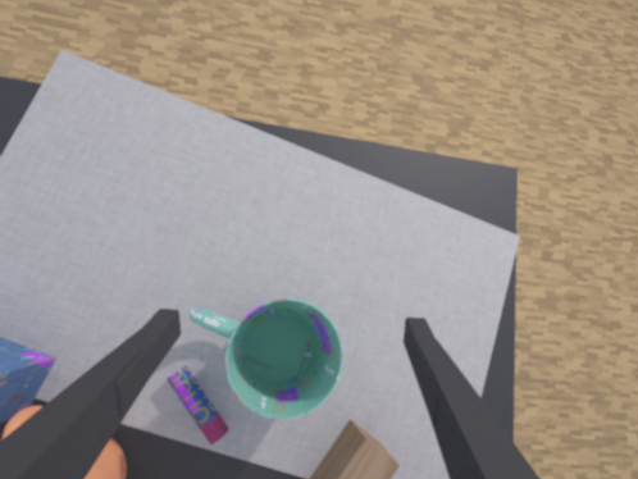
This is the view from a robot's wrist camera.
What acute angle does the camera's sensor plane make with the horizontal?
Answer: Roughly 13 deg
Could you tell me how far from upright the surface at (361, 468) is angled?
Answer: Roughly 90 deg
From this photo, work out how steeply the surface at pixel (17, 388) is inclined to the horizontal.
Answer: Roughly 90 deg
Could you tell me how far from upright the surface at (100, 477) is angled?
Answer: Roughly 1 deg
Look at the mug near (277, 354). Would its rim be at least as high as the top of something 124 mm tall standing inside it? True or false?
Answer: False
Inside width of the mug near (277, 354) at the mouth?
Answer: Roughly 76 mm
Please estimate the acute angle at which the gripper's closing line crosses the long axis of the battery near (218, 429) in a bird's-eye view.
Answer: Roughly 53 deg
